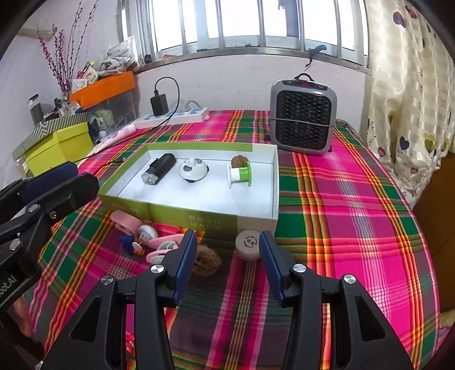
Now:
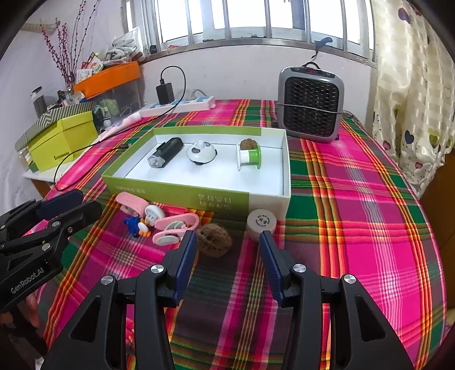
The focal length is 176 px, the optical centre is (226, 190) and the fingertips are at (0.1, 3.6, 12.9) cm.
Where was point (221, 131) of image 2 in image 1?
[212, 147]
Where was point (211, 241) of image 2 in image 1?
[200, 262]
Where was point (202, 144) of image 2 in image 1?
[193, 162]
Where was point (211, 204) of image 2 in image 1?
[201, 224]
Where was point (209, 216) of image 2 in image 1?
[199, 235]
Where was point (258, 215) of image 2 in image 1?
[246, 236]
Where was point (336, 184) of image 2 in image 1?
[326, 200]
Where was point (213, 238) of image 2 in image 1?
[202, 259]
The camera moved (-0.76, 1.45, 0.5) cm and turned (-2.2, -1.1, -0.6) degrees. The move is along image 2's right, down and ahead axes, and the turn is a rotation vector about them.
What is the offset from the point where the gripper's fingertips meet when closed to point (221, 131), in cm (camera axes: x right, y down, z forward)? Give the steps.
In image 1: (212, 147)
Lens distortion: small
Without the rotation = (212, 147) rotated by (2.2, 1.1, 0.6) degrees = (216, 140)
Parallax in y = 140 - 131 = 9 px, too small to triangulate
Estimated depth ≈ 27.1 cm
Right of the camera ≈ -0.9 cm
Down from the camera ≈ -9.6 cm
Offset = (right, down, depth) - fingertips = (-0.9, -9.6, 27.1) - (0.1, 3.6, 12.9) = (-1.0, -13.2, 14.2) cm
Between the fingers? no
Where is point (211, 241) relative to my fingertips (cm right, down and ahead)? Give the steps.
In image 1: (200, 262)
Lens distortion: too large to triangulate
Estimated depth ≈ 13.5 cm
Right of the camera = (x - centre x) × depth / focal length = (211 - 226) × 13.5 / 176 = -1.2 cm
Down from the camera = (y - centre y) × depth / focal length = (241 - 190) × 13.5 / 176 = 3.9 cm
Offset = (right, down, depth) - fingertips = (-1.2, 3.9, 13.5) - (0.1, 3.6, 12.9) = (-1.3, 0.3, 0.6) cm
Between the fingers? yes
